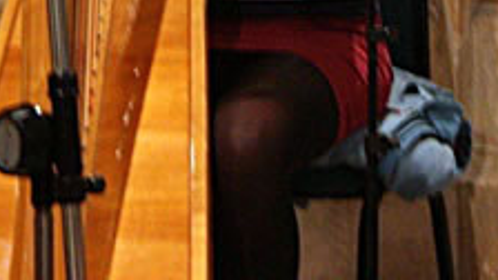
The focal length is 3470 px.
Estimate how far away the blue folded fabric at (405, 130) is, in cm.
589.5
